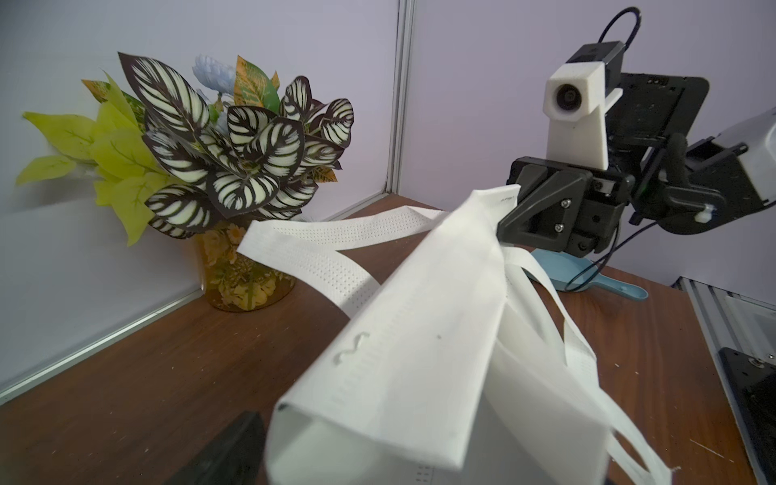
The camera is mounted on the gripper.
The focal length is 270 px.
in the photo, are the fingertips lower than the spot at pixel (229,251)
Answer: Yes
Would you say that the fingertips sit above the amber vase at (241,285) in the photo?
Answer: No
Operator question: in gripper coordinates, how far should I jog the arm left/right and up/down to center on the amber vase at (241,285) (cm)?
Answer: Left by 21.4 centimetres / down by 11.7 centimetres
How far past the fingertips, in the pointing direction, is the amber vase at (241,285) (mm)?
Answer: 277 millimetres
